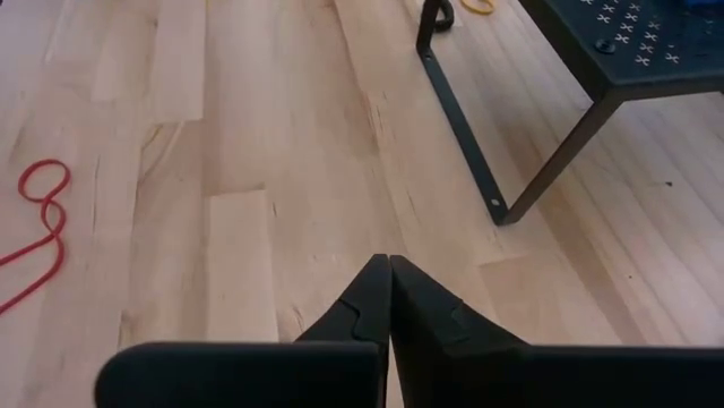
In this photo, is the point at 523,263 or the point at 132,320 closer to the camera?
the point at 132,320

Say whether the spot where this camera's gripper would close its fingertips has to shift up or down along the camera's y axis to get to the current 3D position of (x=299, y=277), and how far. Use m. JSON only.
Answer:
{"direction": "down", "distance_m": 0.028}

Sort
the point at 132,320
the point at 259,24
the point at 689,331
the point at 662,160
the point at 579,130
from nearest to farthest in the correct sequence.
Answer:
1. the point at 579,130
2. the point at 132,320
3. the point at 689,331
4. the point at 662,160
5. the point at 259,24

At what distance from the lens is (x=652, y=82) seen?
0.16m

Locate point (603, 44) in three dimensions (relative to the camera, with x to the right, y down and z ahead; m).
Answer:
(0.112, -0.074, 0.166)

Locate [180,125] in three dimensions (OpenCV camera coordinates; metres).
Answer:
(-0.147, -0.067, 0.300)

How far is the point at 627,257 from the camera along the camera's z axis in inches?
10.46

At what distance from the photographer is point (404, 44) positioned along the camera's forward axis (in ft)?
1.24

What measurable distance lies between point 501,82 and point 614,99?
0.21 m

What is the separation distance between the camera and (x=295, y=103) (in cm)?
32.2

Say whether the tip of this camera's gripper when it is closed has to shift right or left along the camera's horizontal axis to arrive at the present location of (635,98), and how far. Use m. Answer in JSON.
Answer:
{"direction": "right", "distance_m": 0.113}

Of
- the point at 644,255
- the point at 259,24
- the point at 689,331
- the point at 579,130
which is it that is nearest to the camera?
the point at 579,130

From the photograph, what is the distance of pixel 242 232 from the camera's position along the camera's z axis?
0.25m

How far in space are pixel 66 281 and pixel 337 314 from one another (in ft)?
0.80

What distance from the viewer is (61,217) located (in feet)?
0.82

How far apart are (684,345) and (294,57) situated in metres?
0.38

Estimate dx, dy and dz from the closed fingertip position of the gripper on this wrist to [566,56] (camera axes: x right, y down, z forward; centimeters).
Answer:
(8.8, -9.1, 6.5)

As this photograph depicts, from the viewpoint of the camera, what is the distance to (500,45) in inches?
15.29

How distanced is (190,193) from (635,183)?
14.02 inches

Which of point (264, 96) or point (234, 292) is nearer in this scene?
point (234, 292)

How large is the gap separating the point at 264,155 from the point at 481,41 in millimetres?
267

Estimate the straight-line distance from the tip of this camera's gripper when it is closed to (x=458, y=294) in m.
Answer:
0.15

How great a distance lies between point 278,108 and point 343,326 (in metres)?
0.28

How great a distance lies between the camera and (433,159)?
0.30 m

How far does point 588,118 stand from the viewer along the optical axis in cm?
17.3

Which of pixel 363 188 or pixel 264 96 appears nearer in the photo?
pixel 363 188

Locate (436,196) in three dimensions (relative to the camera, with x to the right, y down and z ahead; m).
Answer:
(0.058, -0.008, 0.282)
